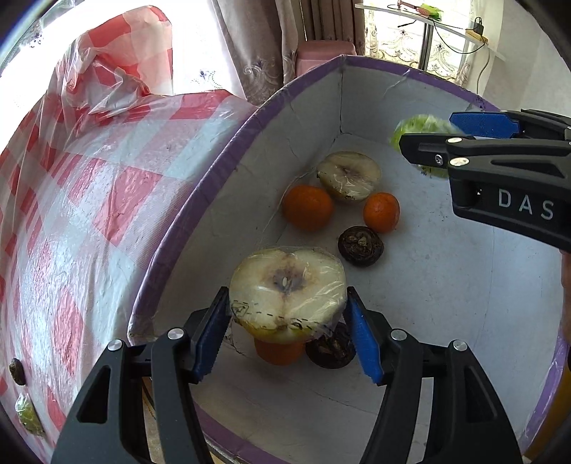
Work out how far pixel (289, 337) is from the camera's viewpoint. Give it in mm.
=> 88 mm.
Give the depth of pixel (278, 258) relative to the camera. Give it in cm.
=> 11.3 cm.
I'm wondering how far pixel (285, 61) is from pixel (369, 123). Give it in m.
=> 0.834 m.
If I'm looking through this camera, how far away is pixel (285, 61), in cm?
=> 76.0 cm.
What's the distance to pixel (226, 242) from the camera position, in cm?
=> 14.3 cm.
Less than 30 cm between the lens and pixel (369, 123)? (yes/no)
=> Yes.
